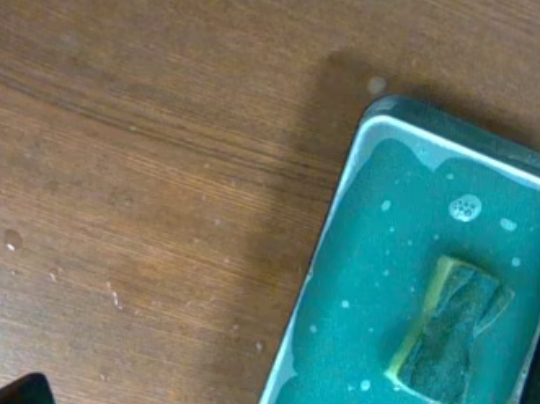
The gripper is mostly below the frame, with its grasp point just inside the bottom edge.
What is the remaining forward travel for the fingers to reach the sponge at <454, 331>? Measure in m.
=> around 0.218m
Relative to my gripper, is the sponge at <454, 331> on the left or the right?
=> right
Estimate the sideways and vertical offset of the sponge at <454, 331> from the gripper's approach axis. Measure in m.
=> 0.090m to the right and 0.159m down
